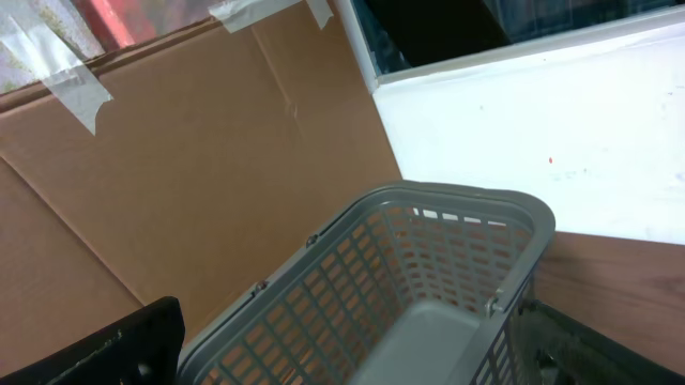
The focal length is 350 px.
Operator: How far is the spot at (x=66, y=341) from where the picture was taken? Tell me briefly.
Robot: Approximately 41.8 cm.
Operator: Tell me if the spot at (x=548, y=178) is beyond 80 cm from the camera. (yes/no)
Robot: no
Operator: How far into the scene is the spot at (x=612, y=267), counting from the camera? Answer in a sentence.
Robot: I'd estimate 60.2 cm.
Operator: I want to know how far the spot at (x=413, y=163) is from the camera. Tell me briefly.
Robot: Maybe 84.3 cm.
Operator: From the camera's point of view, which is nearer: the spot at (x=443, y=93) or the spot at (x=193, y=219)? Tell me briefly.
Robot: Closer: the spot at (x=193, y=219)
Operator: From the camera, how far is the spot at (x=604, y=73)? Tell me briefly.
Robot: 51.7 cm.
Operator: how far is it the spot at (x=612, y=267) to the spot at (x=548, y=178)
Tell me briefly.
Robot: 18.8 cm
